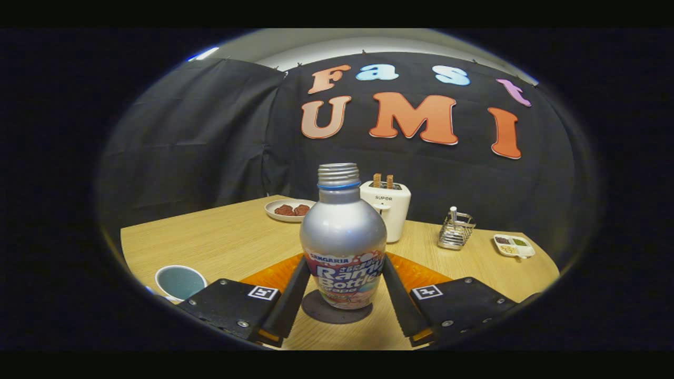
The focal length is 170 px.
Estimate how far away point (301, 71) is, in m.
0.804
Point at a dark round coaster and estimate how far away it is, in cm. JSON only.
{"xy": [321, 314], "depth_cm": 16.6}
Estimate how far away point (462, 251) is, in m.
0.345
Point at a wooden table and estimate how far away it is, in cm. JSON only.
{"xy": [210, 241], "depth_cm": 29.9}
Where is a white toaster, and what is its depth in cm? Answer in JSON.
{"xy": [392, 210], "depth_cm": 40.0}
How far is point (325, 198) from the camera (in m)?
0.115
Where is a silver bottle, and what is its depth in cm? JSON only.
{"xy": [343, 231], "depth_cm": 10.4}
